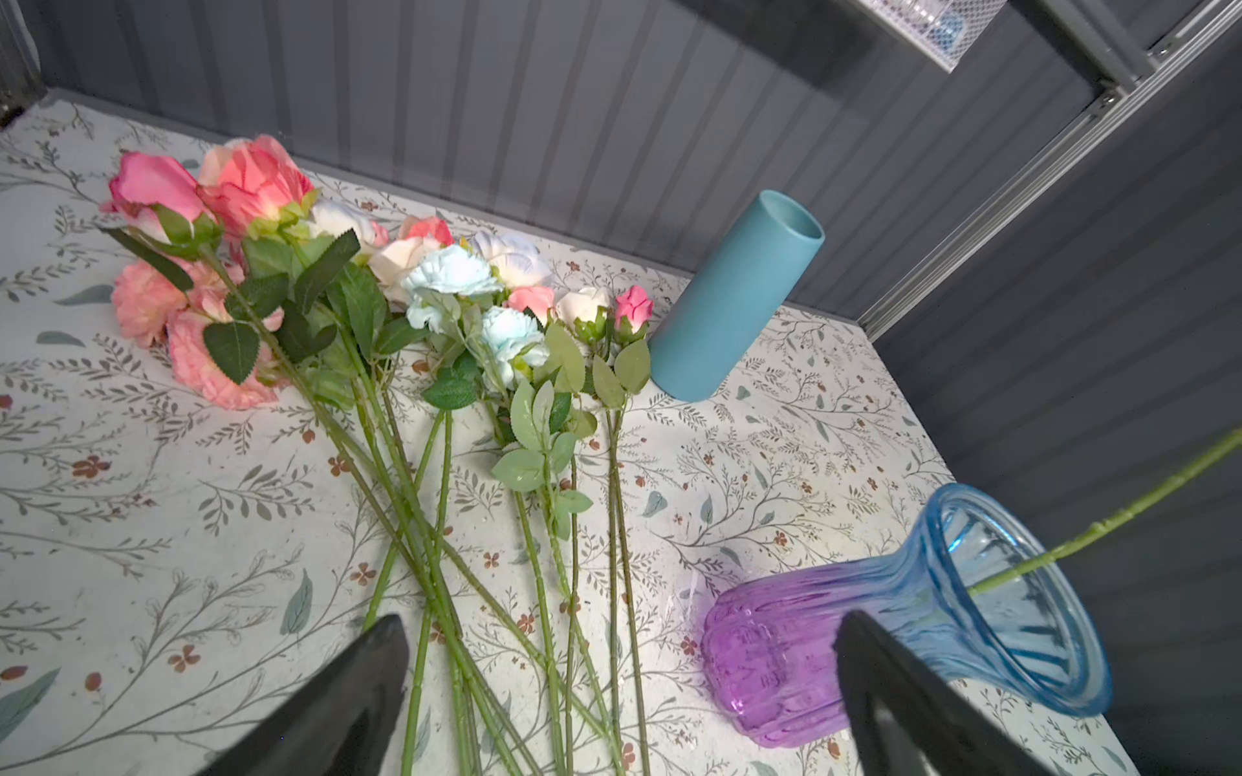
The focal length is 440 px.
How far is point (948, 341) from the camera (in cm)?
77.8
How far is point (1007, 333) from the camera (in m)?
0.70
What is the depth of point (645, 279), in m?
0.64
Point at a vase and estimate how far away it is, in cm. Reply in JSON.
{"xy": [972, 639], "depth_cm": 18.9}
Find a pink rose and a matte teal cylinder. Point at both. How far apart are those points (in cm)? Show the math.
Pink rose: at (252, 179), depth: about 30.7 cm
Matte teal cylinder: at (744, 281), depth: about 40.6 cm
Gap across the image: about 37.8 cm
Depth gap = 40.6 - 30.7 = 9.9 cm
Distance = sqrt(gap across the image^2 + depth gap^2) = sqrt(37.8^2 + 9.9^2) = 39.1 cm
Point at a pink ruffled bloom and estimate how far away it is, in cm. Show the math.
Location: (152, 179)
Edges: (141, 231), (178, 163)
Span in the image = sqrt((178 - 141)^2 + (231 - 163)^2) = 77 px
Actual span: about 4.9 cm
Distance from the camera = focal length * actual span / span in the image = 440 * 4.9 / 77 = 28.0 cm
